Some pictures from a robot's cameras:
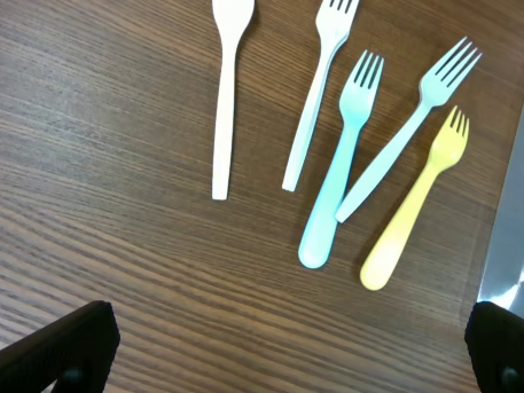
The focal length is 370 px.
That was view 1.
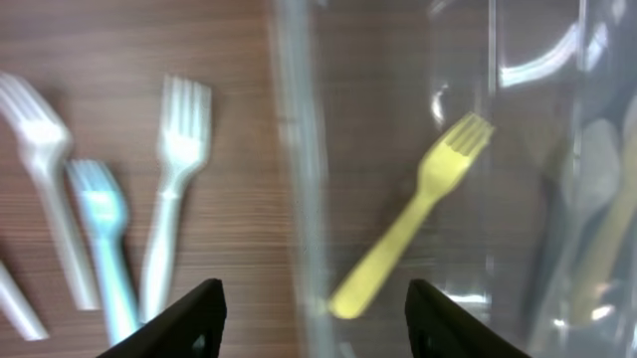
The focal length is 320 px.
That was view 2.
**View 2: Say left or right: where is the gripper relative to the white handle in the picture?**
Right.

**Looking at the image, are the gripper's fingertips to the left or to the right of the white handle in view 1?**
Left.

